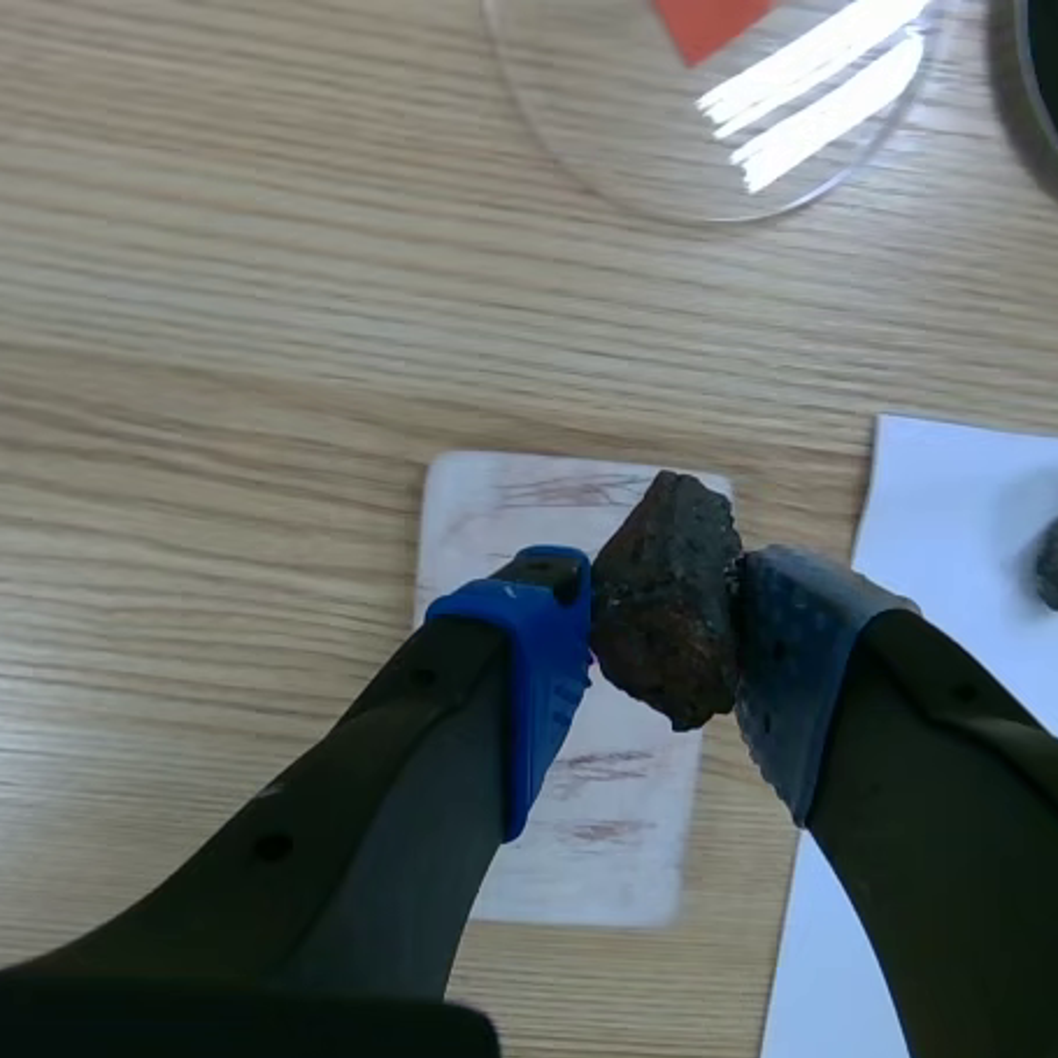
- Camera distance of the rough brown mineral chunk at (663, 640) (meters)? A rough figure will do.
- around 0.13 m
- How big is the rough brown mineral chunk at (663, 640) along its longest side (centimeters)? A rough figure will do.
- around 3 cm
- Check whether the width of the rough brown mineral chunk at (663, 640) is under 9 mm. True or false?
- false
